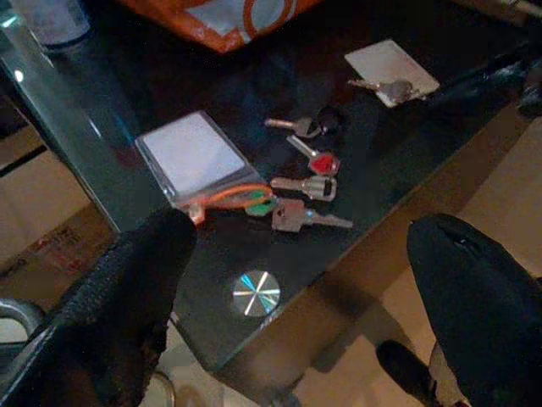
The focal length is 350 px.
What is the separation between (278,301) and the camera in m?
0.216

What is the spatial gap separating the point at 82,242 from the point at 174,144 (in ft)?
1.946

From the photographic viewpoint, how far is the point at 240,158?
0.857 ft

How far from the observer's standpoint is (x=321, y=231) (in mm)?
237

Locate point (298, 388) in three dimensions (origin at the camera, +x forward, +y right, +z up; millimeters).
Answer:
(692, 54, -364)

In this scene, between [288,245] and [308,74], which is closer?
[288,245]

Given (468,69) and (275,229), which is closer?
(275,229)

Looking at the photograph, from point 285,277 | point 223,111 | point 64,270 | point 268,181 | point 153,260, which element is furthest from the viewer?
point 64,270

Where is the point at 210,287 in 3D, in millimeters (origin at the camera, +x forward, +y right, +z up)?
(223, -40, -52)

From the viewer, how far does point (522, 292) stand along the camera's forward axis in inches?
2.50

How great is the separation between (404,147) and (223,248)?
163 millimetres

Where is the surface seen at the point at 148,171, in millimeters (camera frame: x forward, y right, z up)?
(273, -97, 28)

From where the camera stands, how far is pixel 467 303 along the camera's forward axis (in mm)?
73

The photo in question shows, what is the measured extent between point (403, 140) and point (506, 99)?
4.24 inches

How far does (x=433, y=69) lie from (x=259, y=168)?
0.200m

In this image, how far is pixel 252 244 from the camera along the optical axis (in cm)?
23.4

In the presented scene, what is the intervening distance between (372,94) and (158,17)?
21.0 cm

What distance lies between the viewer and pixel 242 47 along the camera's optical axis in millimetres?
354

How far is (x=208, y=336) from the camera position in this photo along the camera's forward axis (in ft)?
0.690

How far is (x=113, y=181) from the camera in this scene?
10.70 inches

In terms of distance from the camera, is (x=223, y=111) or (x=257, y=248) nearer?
(x=257, y=248)

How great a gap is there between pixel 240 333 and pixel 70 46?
35.9 centimetres

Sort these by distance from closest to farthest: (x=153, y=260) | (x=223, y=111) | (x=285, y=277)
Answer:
(x=153, y=260), (x=285, y=277), (x=223, y=111)
